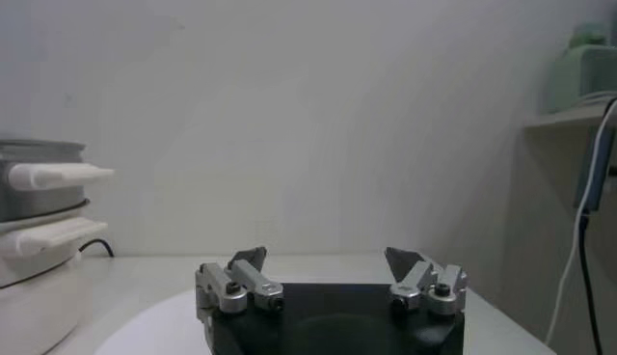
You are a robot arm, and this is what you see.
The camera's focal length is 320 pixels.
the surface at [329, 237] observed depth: 67 centimetres
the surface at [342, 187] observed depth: 66 centimetres
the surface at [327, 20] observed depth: 63 centimetres
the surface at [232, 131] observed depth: 64 centimetres
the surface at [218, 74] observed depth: 63 centimetres
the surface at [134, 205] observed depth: 65 centimetres
